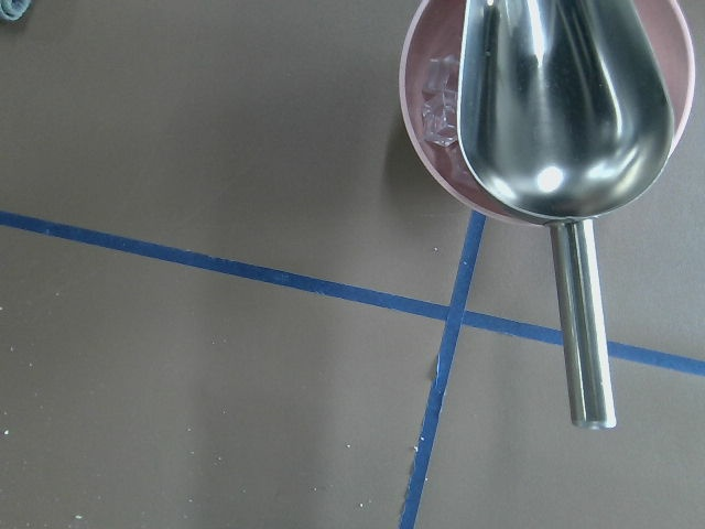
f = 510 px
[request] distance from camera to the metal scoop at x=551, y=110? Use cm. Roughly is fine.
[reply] Estimated at 25 cm.
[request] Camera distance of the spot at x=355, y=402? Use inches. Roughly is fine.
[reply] Somewhere near 14 in.
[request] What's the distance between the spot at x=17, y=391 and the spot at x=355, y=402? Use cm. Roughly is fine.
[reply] I'd say 24 cm.
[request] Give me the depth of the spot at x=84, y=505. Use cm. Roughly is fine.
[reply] It's 37 cm away.
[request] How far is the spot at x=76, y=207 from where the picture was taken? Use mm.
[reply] I'd say 353 mm.
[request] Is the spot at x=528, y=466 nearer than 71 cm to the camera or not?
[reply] yes
